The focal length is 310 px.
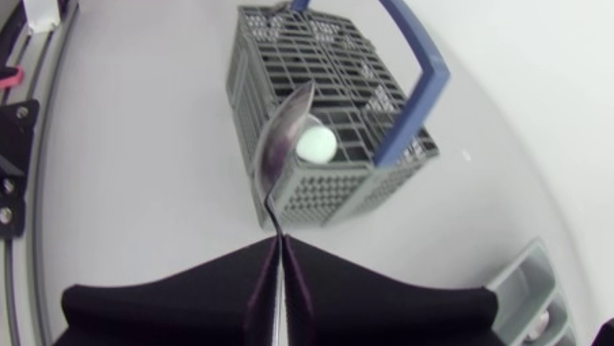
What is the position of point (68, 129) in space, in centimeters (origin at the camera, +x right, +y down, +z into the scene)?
(-27.7, -4.9, 27.8)

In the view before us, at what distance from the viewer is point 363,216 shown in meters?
0.35

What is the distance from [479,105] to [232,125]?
0.57 m

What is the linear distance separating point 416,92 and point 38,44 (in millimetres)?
465

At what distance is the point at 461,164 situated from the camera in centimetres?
47.4

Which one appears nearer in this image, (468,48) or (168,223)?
(168,223)

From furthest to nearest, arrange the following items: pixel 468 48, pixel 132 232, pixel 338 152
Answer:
pixel 468 48 > pixel 132 232 > pixel 338 152

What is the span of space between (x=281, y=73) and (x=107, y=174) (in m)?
0.20

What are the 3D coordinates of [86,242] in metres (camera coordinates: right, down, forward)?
(-0.205, 0.068, 0.230)

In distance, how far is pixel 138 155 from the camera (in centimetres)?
29.7

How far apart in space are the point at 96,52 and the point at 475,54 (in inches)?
33.09

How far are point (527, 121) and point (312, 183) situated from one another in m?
0.66

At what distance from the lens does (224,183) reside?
31.6 centimetres

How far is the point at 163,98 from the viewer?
34.8cm

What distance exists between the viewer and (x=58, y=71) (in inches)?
11.85

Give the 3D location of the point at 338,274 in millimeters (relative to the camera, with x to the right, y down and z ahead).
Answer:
(8, 24, 71)

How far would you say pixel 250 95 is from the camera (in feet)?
0.97

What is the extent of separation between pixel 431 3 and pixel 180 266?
91.6 centimetres

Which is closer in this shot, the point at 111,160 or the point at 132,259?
the point at 132,259

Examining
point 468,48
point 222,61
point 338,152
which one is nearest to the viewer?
point 338,152

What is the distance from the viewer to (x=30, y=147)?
20.9cm

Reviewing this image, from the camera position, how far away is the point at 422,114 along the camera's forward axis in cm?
19.4

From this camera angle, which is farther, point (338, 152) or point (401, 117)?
point (338, 152)
